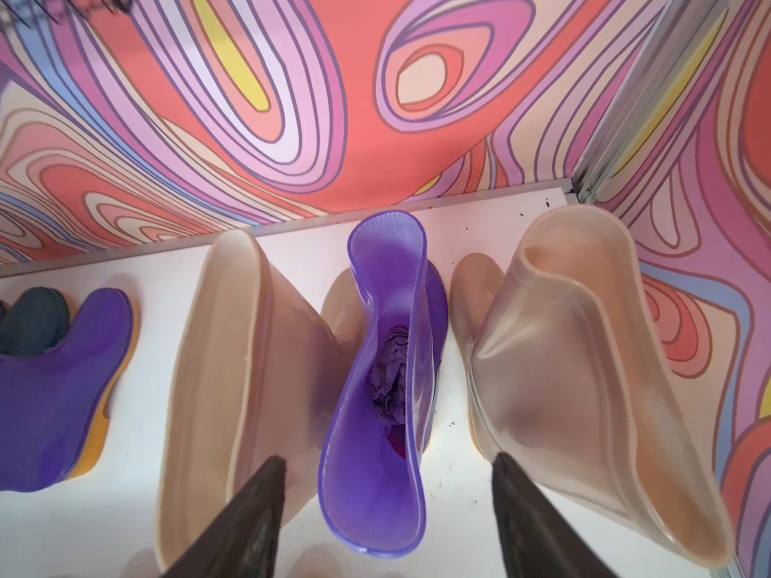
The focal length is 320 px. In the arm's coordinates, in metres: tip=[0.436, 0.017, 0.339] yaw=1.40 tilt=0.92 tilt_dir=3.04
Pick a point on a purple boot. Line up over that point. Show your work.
Purple boot: at (382, 518)
Where the gripper would land: (402, 467)
Offset right in the picture ≈ -0.011 m
Offset up in the picture ≈ -0.021 m
Picture right, in the arm's axes = (cos(yaw), sin(yaw)) = (cos(1.40), sin(1.40)) = (0.170, 0.985)
Picture up, in the arm's axes = (-sin(yaw), cos(yaw)) = (-0.985, 0.170)
Move = offset right × picture right + offset up × picture up = -0.011 × (0.170, 0.985) + (-0.021) × (-0.985, 0.170) = (0.019, -0.014) m
Target = tip + move = (0.436, 0.017) + (0.019, -0.014) = (0.455, 0.003) m
Length of the move = √(0.019² + (-0.014)²) = 0.024 m
Already lined up (within 0.02 m)? 0.024 ≥ 0.02, so no
